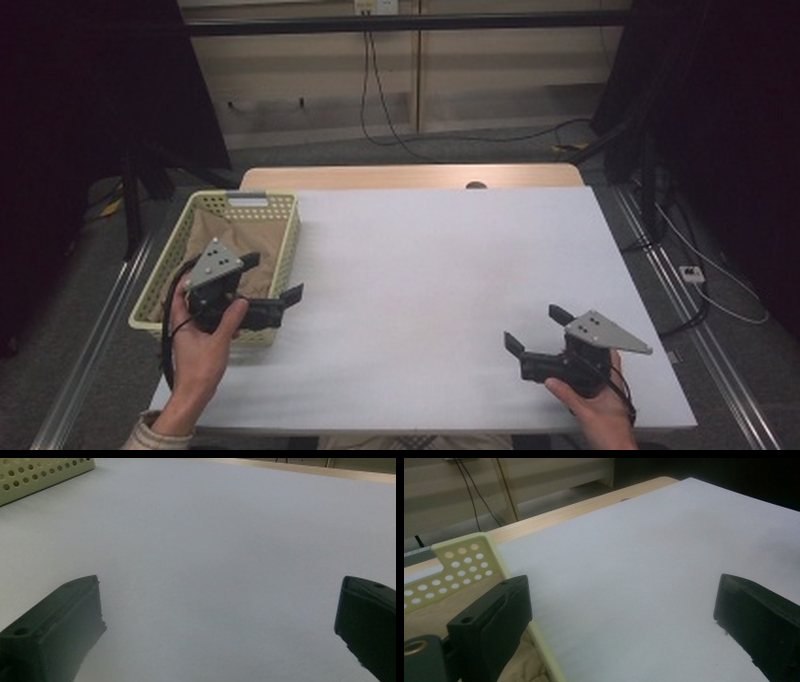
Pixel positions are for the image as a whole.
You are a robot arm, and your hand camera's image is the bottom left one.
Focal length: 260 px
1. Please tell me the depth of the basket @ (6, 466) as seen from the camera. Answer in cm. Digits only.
35.7
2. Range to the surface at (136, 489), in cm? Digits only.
39.0
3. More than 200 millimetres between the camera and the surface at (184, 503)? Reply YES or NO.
YES
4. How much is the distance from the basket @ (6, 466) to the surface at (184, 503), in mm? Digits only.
259
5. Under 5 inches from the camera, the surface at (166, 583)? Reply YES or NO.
NO
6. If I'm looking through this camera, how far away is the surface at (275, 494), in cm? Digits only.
34.3
